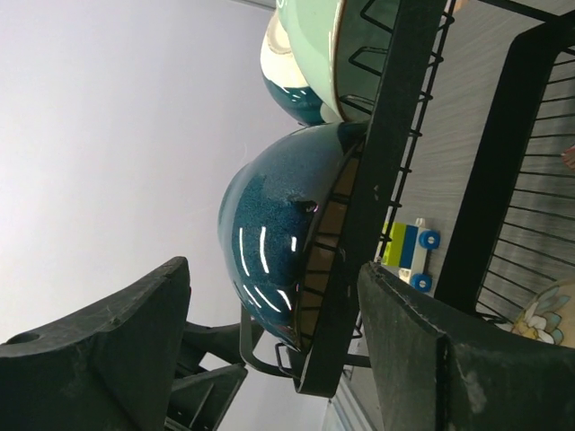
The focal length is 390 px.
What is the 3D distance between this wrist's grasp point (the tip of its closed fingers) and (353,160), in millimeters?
57

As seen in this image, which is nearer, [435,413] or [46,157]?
[435,413]

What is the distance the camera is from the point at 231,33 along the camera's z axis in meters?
0.769

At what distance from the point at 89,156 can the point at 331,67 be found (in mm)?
709

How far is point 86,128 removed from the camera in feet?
2.433

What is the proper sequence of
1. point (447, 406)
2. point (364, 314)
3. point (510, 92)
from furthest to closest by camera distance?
point (510, 92) → point (364, 314) → point (447, 406)

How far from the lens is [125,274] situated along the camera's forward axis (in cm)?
77.8

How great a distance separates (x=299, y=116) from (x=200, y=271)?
22.65 inches

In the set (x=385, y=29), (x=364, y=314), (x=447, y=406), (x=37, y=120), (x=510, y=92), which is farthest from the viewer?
(x=37, y=120)

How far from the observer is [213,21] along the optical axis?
2.498ft

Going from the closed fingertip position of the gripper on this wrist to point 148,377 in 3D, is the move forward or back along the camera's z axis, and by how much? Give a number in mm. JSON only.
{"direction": "back", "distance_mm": 48}

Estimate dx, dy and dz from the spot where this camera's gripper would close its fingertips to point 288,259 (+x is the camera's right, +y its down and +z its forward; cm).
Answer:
(0.6, -0.2, 0.7)

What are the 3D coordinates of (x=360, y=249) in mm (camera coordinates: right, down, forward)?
(32, 15, 169)

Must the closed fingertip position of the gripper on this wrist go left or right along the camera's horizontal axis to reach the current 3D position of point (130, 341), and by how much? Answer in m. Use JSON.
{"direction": "left", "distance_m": 0.031}

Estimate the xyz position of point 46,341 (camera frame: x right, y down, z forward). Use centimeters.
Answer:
(-4.3, 2.2, 6.7)

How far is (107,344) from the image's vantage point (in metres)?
0.077

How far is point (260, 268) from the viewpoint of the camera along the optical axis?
16.3 cm

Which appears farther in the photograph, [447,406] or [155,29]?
[155,29]

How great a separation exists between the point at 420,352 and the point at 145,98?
0.781m

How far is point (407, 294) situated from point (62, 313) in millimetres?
838

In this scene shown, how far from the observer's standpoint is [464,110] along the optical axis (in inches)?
22.23

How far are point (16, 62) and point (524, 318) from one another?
87.6 cm

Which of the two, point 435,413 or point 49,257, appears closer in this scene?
point 435,413

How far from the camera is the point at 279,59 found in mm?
271

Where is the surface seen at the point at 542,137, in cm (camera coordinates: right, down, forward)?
(26.0, -7.9, 39.8)

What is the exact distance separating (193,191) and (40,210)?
295 mm

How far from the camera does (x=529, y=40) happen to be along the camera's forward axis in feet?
1.200
